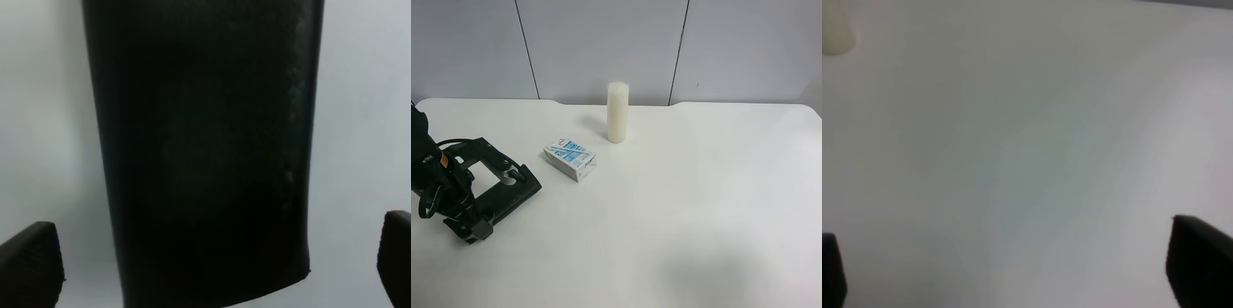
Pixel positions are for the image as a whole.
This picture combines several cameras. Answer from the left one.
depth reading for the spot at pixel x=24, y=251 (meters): 0.100
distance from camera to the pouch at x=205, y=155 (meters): 0.120
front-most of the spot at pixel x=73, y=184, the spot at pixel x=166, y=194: spot at pixel x=166, y=194
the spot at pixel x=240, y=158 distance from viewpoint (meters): 0.121
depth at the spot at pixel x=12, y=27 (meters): 0.141
